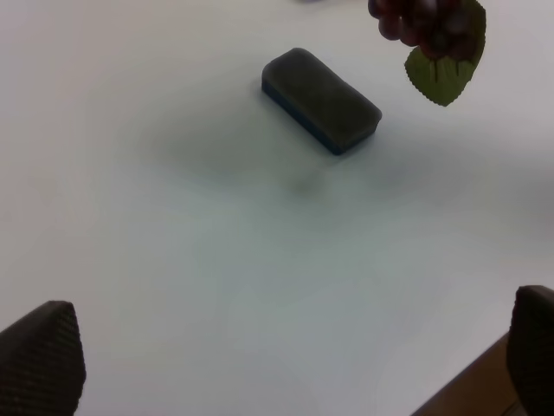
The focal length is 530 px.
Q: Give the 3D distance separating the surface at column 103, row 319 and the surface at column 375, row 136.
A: about 28.3 cm
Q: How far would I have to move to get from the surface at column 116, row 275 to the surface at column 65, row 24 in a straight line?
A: about 29.0 cm
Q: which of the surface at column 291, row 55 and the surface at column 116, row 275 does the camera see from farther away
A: the surface at column 291, row 55
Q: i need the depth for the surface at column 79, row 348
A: about 12.0 cm
